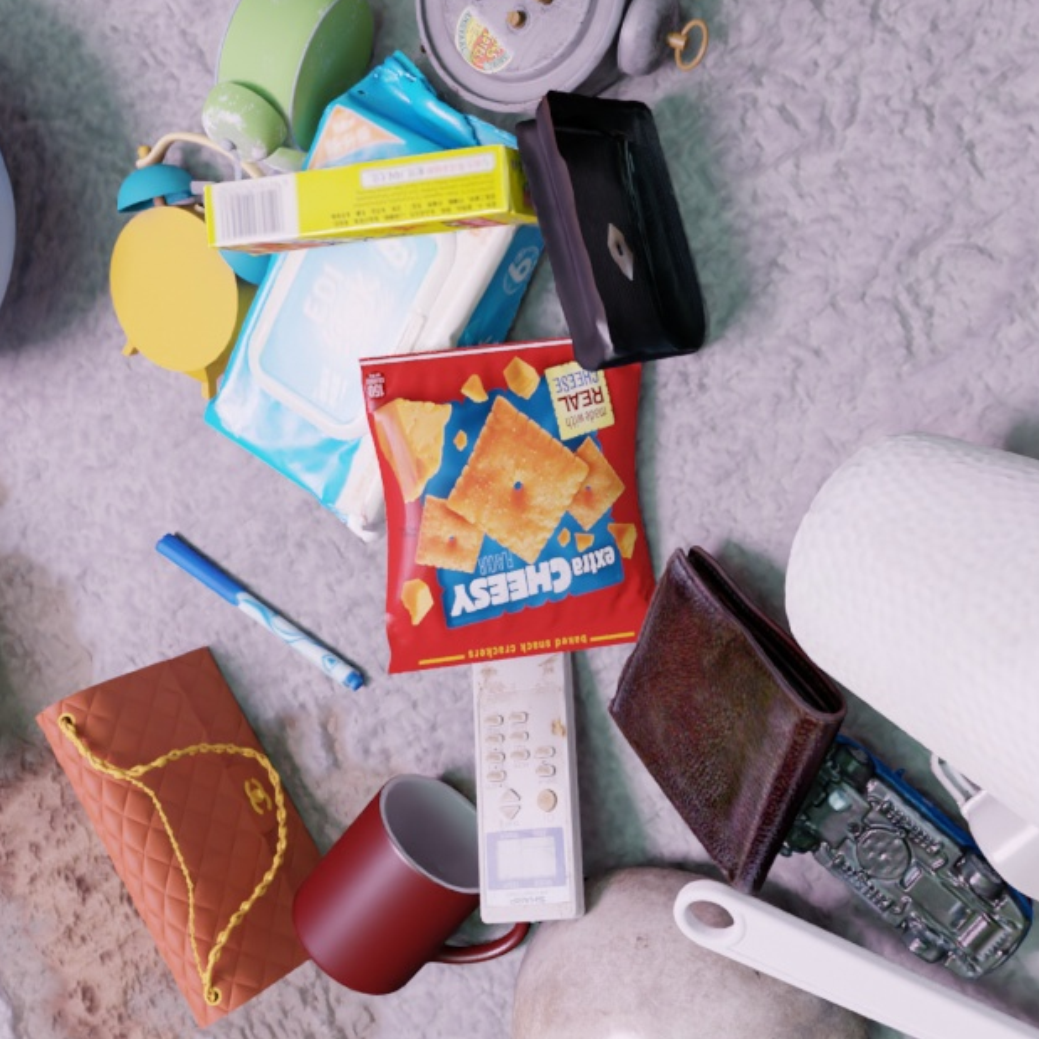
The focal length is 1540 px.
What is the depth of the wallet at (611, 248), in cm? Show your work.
Edge pixels: (573, 93), (650, 361)
Physical span across the line of sight ≈ 11.9 cm
Span in pixels = √((650 − 573)² + (361 − 93)²) = 279 px
Depth = focal length × physical span / span in pixels = 1540 × 11.9 / 279 = 65.7 cm
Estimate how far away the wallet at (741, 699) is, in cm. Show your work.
Edge pixels: (678, 548), (754, 893)
Physical span across the line of sight ≈ 15.3 cm
Span in pixels = √((754 − 678)² + (893 − 548)²) = 353 px
Depth = focal length × physical span / span in pixels = 1540 × 15.3 / 353 = 66.7 cm
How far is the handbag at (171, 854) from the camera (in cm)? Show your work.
Edge pixels: (118, 676), (281, 979)
Physical span across the line of sight ≈ 17.6 cm
Span in pixels = √((281 − 118)² + (979 − 676)²) = 344 px
Depth = focal length × physical span / span in pixels = 1540 × 17.6 / 344 = 78.8 cm
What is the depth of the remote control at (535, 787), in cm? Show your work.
Edge pixels: (521, 657), (535, 922)
Physical span across the line of sight ≈ 12.6 cm
Span in pixels = √((535 − 521)² + (922 − 657)²) = 265 px
Depth = focal length × physical span / span in pixels = 1540 × 12.6 / 265 = 73.2 cm
